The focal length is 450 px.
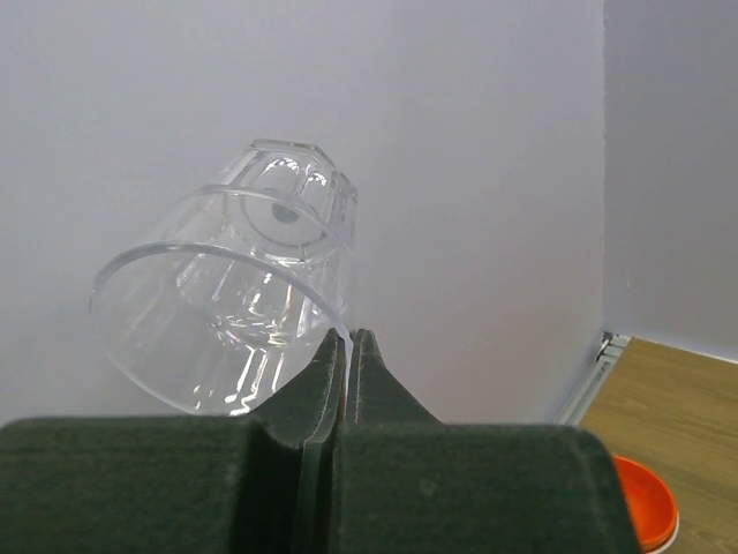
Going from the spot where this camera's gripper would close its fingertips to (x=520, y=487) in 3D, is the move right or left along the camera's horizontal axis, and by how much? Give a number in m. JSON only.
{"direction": "right", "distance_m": 0.017}

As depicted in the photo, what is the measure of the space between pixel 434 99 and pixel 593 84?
0.36 metres

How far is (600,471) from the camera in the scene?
1.23 inches

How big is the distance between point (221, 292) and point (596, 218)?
68.7 cm

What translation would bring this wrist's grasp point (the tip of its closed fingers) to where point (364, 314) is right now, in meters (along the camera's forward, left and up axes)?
(0.221, -0.001, -0.007)

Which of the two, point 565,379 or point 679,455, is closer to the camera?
point 679,455

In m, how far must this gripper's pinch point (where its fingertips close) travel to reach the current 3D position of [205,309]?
0.05

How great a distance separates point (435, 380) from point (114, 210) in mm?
337

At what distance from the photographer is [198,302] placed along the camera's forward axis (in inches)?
6.13

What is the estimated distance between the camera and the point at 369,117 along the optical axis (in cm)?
33.1

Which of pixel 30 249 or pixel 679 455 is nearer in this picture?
pixel 30 249

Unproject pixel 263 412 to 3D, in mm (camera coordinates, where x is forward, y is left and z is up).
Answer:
(82, 20, -24)

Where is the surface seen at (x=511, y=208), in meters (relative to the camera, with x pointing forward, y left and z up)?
(0.507, -0.157, 0.084)

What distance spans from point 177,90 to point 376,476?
0.25m

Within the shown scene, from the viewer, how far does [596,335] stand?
2.670 ft

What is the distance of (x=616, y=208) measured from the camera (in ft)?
2.35

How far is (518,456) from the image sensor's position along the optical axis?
3.2cm

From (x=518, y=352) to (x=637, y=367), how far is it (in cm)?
29.2

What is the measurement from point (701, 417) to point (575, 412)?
0.539 feet

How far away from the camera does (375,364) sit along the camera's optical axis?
11.0 centimetres

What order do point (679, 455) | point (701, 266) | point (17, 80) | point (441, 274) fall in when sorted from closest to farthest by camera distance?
point (17, 80), point (441, 274), point (679, 455), point (701, 266)

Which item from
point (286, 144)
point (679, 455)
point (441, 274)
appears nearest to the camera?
point (286, 144)

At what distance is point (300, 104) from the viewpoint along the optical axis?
11.28 inches

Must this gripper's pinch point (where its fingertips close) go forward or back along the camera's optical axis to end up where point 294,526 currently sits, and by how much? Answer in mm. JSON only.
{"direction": "back", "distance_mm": 93}

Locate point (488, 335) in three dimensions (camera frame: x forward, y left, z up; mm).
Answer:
(523, -135, -61)

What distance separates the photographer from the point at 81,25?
197 millimetres

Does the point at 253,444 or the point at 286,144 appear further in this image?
the point at 286,144
